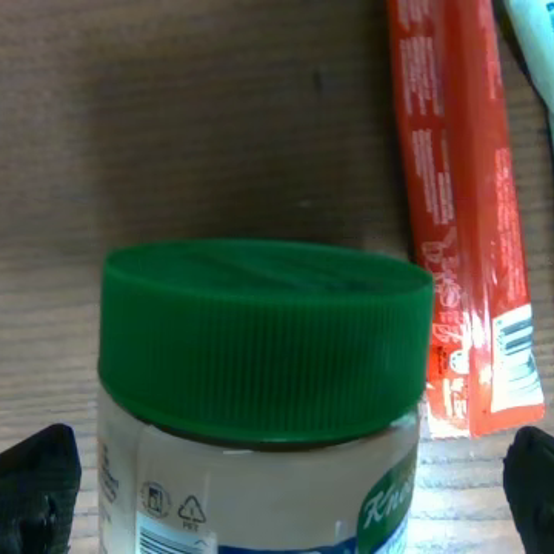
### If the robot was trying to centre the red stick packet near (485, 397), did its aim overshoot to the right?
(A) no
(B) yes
(A) no

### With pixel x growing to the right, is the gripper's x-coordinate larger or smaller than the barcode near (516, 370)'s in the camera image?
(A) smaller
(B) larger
(A) smaller

